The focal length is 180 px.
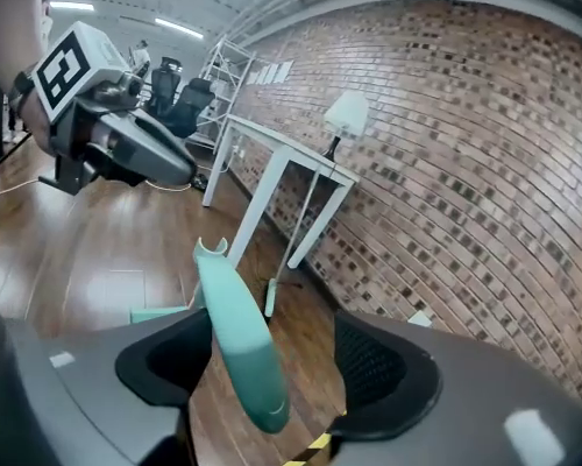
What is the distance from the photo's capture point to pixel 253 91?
205.2 centimetres

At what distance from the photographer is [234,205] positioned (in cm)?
165.6

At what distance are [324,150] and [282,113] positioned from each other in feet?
2.53

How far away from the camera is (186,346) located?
0.200ft

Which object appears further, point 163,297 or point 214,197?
point 214,197

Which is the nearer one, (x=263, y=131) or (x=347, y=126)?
(x=263, y=131)

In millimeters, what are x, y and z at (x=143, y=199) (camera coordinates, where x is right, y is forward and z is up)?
(-1082, 1030, 243)

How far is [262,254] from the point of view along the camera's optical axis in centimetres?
125.9

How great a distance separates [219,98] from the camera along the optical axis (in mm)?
2326

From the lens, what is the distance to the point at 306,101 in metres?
1.34

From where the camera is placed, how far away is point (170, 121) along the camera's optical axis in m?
1.66

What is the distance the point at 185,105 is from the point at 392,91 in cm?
212.1

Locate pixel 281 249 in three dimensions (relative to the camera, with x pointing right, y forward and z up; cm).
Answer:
(-7.9, 142.7, -13.8)

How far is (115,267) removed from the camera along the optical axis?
1.903 ft

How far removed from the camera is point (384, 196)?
0.92 metres

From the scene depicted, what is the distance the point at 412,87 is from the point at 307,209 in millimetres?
1052

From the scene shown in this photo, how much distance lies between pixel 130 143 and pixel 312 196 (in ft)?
4.03

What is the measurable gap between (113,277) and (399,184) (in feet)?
4.82

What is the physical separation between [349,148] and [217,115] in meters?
2.85

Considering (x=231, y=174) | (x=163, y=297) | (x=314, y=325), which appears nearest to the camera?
(x=163, y=297)

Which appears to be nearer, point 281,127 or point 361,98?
point 361,98

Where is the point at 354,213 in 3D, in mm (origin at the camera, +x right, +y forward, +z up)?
(387, 1049, 115)

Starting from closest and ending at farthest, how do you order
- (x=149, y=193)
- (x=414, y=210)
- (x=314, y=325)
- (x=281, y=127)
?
(x=414, y=210)
(x=314, y=325)
(x=149, y=193)
(x=281, y=127)
